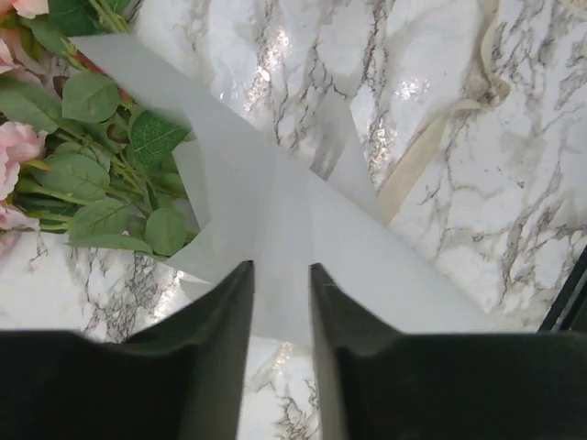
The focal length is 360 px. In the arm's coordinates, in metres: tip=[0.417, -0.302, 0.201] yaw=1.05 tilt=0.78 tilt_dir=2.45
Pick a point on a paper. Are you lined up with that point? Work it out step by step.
Paper: at (271, 213)
Going straight down, the gripper lands at: (256, 226)
Offset right in the picture ≈ 0.013 m
Offset up in the picture ≈ 0.012 m
Picture right, in the arm's axes = (cos(yaw), sin(yaw)) = (cos(1.05), sin(1.05)) = (0.498, 0.867)
Picture up, in the arm's axes = (-sin(yaw), cos(yaw)) = (-0.867, 0.498)
Move = offset right × picture right + offset up × picture up = 0.013 × (0.498, 0.867) + 0.012 × (-0.867, 0.498) = (-0.004, 0.017) m
Target = tip + move = (0.417, -0.302) + (-0.004, 0.017) = (0.413, -0.285) m
Distance to move = √((-0.004)² + 0.017²) = 0.017 m
Lined up (within 0.02 m)? 0.017 < 0.02, so yes
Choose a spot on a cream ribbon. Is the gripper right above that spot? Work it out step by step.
Cream ribbon: at (396, 188)
Going straight down, the gripper lands at: (256, 226)
Offset right in the picture ≈ 0.131 m
Offset up in the picture ≈ 0.033 m
Picture right, in the arm's axes = (cos(yaw), sin(yaw)) = (cos(1.05), sin(1.05)) = (0.498, 0.867)
Picture up, in the arm's axes = (-sin(yaw), cos(yaw)) = (-0.867, 0.498)
Move = offset right × picture right + offset up × picture up = 0.131 × (0.498, 0.867) + 0.033 × (-0.867, 0.498) = (0.037, 0.130) m
Target = tip + move = (0.417, -0.302) + (0.037, 0.130) = (0.454, -0.172) m
Distance to move = √(0.037² + 0.130²) = 0.135 m
Lined up (within 0.02 m)? 0.135 ≥ 0.02, so no
